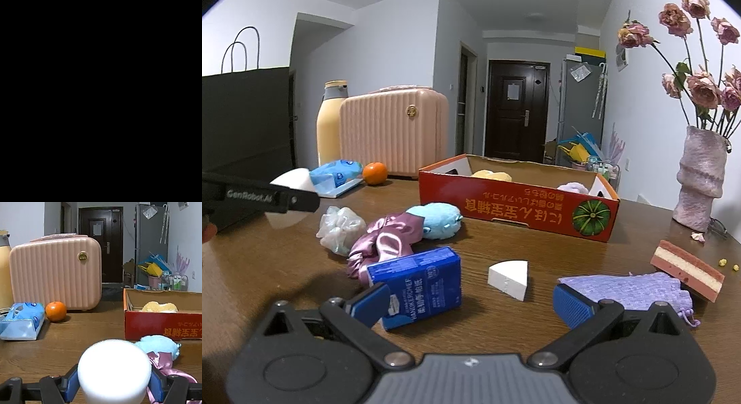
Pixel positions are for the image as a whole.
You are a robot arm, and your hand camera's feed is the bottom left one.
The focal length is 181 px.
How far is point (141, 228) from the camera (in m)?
2.725
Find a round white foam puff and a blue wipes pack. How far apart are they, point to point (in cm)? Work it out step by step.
Round white foam puff: pixel (113, 375), depth ≈ 12.0 cm
Blue wipes pack: pixel (22, 321), depth ≈ 37.9 cm
Offset in the image plane ≈ 21.8 cm
Depth offset = 37.9 - 12.0 = 25.9 cm
Distance = √(offset in the image plane² + depth offset²) = √(21.8² + 25.9²) = 33.9 cm
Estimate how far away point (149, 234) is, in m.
2.760
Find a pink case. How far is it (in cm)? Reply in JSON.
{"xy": [55, 274], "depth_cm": 51.9}
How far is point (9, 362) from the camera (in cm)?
31.4
